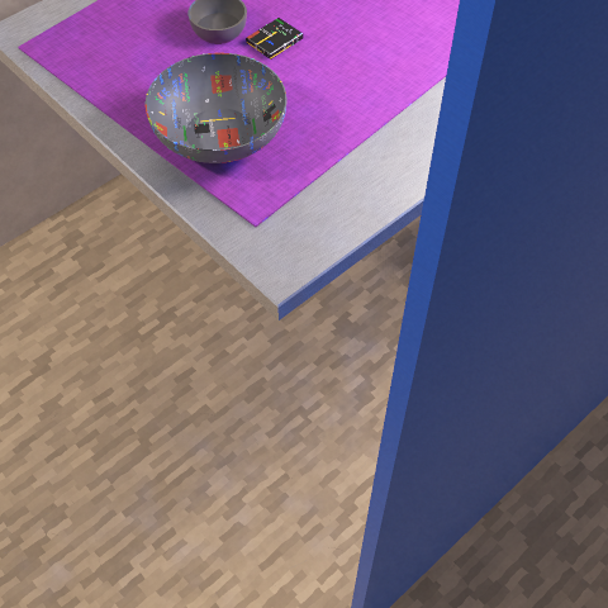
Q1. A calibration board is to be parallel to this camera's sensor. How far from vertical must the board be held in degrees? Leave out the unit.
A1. 55

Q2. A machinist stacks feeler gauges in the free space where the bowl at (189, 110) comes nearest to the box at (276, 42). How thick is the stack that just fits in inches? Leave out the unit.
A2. 2.6

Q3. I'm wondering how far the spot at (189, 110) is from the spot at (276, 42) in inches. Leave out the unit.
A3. 5.9

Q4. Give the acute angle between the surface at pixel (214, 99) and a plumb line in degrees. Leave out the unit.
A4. 60

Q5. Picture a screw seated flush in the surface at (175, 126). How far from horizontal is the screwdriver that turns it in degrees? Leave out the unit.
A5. 59

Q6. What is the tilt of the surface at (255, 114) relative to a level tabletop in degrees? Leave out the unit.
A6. 29

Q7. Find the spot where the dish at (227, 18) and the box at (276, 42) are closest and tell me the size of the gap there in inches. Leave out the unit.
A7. 0.4

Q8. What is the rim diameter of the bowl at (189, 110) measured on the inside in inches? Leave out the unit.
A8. 5.8

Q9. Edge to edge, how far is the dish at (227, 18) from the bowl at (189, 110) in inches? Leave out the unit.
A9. 2.7

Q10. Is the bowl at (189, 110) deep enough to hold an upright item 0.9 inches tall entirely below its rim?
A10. yes

